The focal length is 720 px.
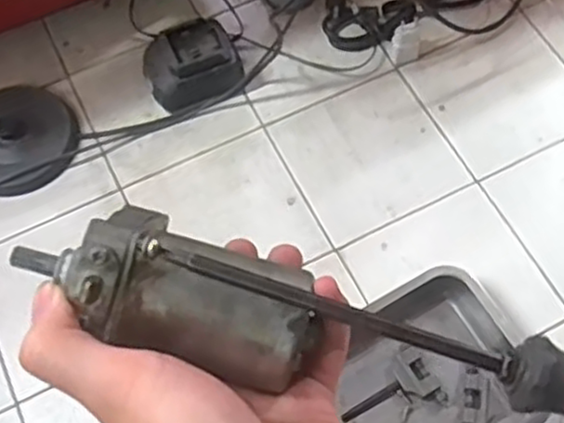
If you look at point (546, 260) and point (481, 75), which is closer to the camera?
point (546, 260)

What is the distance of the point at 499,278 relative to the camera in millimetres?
823

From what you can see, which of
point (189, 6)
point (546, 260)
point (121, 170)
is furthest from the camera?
point (189, 6)

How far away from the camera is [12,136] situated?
2.972 feet

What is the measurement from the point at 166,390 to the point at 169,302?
47 mm

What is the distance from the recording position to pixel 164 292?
26.6cm

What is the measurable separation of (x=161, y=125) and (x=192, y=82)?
7.4 cm

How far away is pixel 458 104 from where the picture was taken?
3.035 feet

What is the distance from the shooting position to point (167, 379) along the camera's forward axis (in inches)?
8.92

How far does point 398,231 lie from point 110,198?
354mm

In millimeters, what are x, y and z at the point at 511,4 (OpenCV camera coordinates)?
(314, -283, 987)

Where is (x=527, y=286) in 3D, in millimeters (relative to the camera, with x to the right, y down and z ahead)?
(283, 86, 818)

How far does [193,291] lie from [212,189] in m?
0.63

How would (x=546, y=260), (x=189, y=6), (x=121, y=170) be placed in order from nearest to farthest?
(x=546, y=260)
(x=121, y=170)
(x=189, y=6)

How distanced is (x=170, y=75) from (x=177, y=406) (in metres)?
0.72

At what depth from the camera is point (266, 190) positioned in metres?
0.89

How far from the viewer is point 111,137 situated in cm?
93.2

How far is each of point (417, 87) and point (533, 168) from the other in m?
0.18

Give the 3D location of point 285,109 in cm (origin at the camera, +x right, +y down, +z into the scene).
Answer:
(0.5, -13.1, 93.8)

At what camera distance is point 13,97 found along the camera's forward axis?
36.75 inches

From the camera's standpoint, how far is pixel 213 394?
0.23m

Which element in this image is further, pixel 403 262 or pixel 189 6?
pixel 189 6
